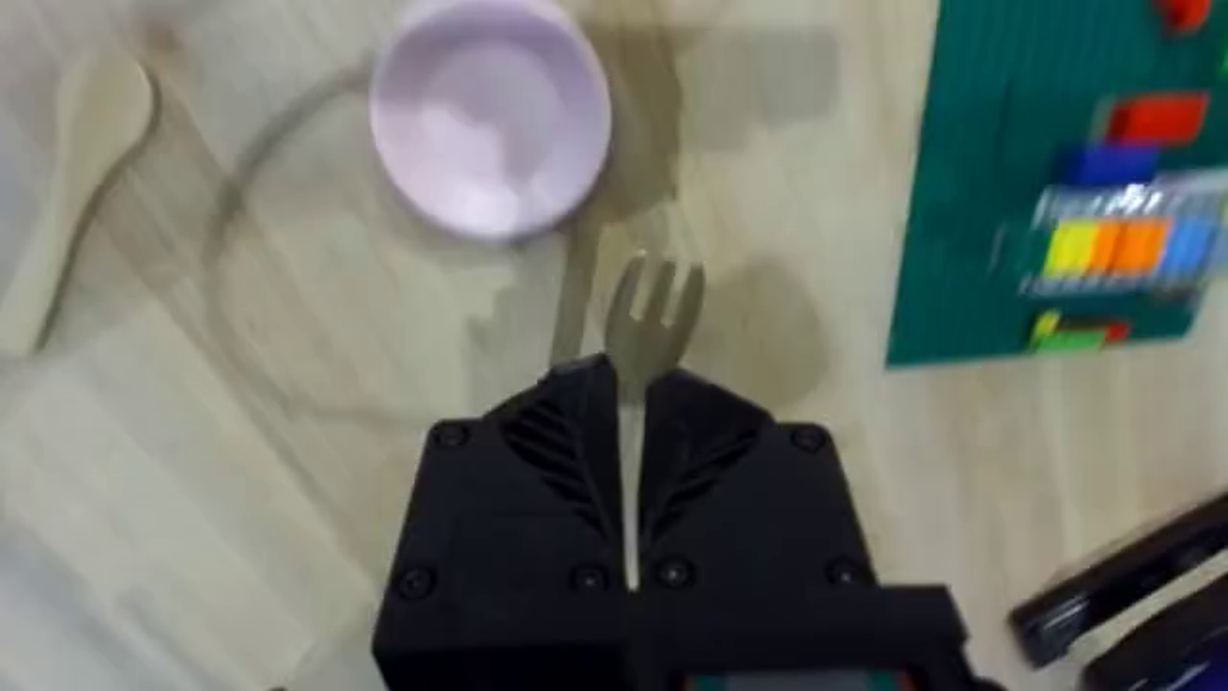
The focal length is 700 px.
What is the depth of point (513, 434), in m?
0.166
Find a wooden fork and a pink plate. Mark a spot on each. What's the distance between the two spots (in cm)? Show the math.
Wooden fork: pixel (653, 311), depth ≈ 19.5 cm
Pink plate: pixel (494, 116), depth ≈ 24.1 cm
Gap across the image ≈ 8.7 cm
Depth gap = 24.1 - 19.5 = 4.6 cm
Distance = sqrt(gap across the image^2 + depth gap^2) = sqrt(8.7^2 + 4.6^2) = 9.8 cm
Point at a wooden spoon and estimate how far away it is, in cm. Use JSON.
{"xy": [71, 169], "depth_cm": 22.7}
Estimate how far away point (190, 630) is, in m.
0.301
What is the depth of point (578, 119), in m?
0.244
